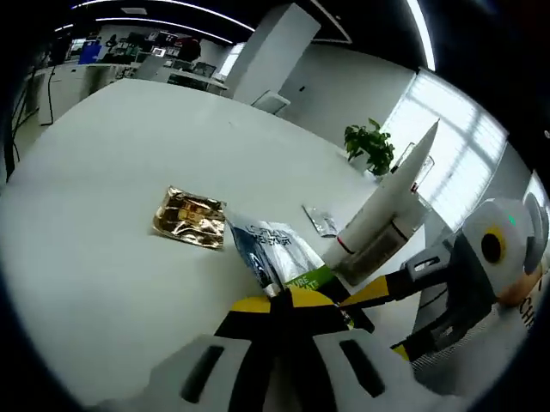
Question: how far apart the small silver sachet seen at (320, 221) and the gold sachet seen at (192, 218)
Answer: 180 mm.

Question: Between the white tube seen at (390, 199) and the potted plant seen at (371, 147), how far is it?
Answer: 931 mm.

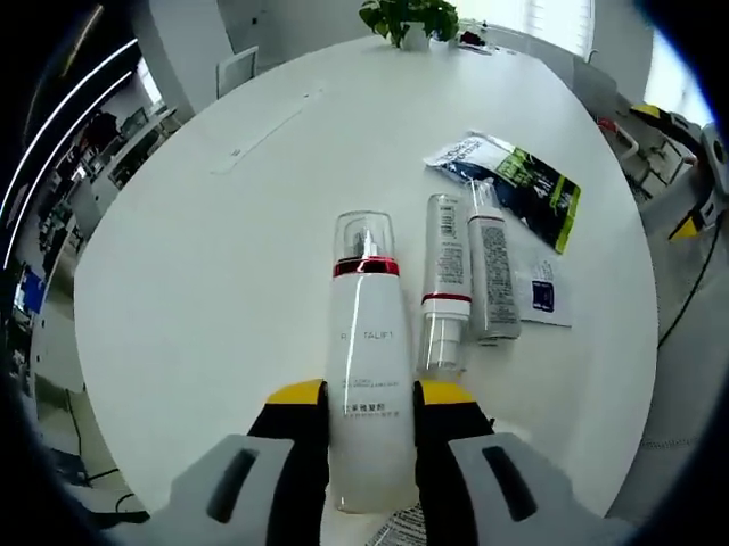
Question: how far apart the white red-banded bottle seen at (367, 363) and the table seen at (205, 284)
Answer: 176 mm.

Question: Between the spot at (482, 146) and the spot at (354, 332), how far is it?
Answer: 251 mm.

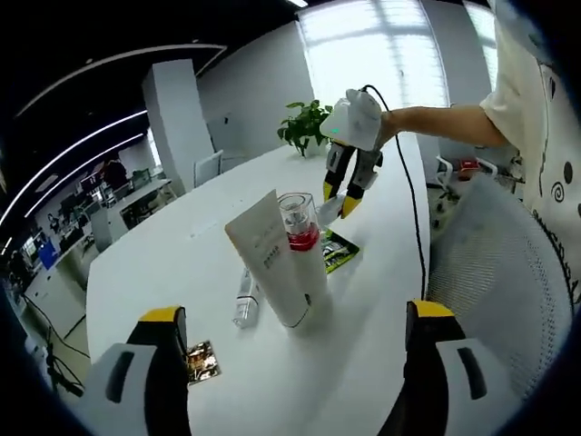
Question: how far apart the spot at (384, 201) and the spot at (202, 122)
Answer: 3009 mm.

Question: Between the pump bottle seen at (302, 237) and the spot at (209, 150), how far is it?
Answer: 3084 mm.

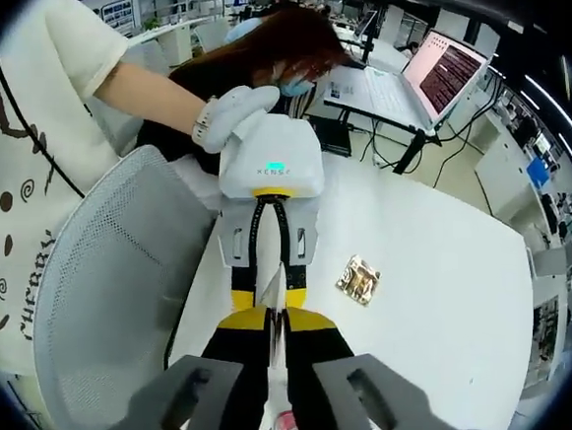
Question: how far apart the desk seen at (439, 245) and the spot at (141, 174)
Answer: 547 mm.

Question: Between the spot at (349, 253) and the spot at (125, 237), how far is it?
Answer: 343 mm.

